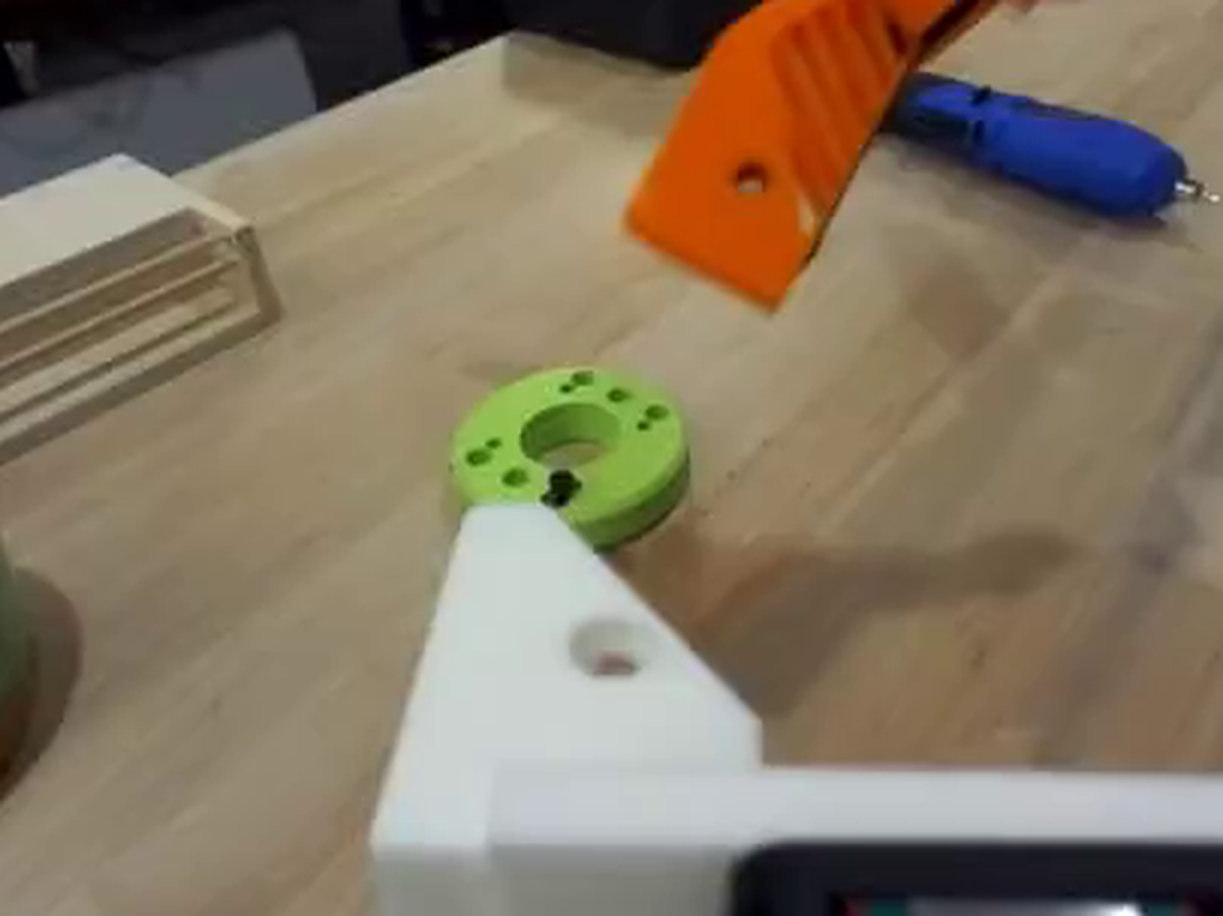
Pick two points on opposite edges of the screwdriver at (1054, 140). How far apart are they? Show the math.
Physical size ≈ 4.2 cm
Edges: (1039, 187), (1065, 110)
Size in the image = √((1065 − 1039)² + (187 − 110)²) = 81 px
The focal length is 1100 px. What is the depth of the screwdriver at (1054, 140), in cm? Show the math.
Depth = focal length × physical size / size in the image = 1100 × 4.2 / 81 = 57.0 cm
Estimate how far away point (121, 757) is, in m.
0.330
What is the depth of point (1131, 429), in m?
0.447
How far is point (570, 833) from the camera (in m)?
0.110
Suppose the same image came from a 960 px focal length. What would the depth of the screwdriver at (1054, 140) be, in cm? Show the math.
Depth = focal length × physical size / size in the image = 960 × 4.2 / 81 = 49.8 cm
